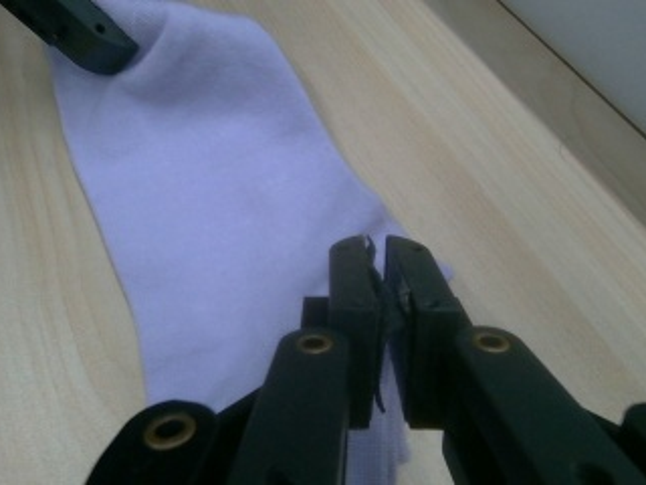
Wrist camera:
Please tell me the depth of pixel (122, 134) as seen from the camera. (Unit: m)
0.161 m
Tell me how much more distant pixel (313, 41) is than pixel (628, 348). (Unit: m)
0.055 m
For the log: distance between pixel (600, 386) and pixel (122, 134)? (Unit: m)
0.179 m
i need the depth for pixel (301, 156)
(Unit: m)
0.155 m
How far is pixel (313, 41) located from pixel (301, 156)? (Unit: m)
0.065 m
For this image, determine the depth of pixel (600, 386). (Unit: m)
0.128 m
Estimate depth: pixel (614, 201). (Unit: m)
0.155 m
What's the as-the-crow-flies distance from pixel (628, 348) to pixel (23, 279)? (Unit: m)
0.192 m
